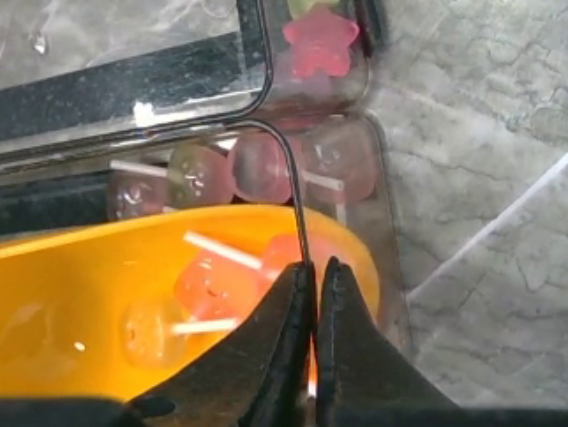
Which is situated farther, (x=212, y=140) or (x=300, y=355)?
(x=212, y=140)

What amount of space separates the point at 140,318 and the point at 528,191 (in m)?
0.111

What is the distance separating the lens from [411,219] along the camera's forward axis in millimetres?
191

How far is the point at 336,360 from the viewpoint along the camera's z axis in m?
0.091

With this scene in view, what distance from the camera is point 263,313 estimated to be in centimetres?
11.3

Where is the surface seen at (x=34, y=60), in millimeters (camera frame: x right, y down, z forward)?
(-83, -51, 239)

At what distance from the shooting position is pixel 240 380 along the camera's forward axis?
0.085 metres

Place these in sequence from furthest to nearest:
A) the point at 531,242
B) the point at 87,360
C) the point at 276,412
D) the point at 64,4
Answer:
the point at 64,4, the point at 87,360, the point at 531,242, the point at 276,412

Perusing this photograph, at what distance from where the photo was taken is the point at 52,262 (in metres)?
0.190

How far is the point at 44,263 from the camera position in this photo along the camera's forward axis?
0.622 feet

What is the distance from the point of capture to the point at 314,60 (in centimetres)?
18.4

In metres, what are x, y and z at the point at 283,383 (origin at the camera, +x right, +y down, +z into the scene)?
(0.000, 0.020, 0.085)

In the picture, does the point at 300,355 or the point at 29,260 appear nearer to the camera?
the point at 300,355

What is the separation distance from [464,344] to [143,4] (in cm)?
14.0

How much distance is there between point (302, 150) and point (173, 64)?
5.3cm

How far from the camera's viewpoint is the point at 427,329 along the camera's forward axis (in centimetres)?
19.4

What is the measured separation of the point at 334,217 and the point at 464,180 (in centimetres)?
3.6

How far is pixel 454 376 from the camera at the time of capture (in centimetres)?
19.3

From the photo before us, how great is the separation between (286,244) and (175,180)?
0.040 m

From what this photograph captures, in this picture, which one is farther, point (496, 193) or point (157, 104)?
point (157, 104)

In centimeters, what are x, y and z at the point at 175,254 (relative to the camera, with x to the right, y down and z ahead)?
(-2.9, 1.1, 19.2)

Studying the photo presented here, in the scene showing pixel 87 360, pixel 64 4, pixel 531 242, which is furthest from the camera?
pixel 64 4

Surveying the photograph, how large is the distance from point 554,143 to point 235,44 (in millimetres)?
95
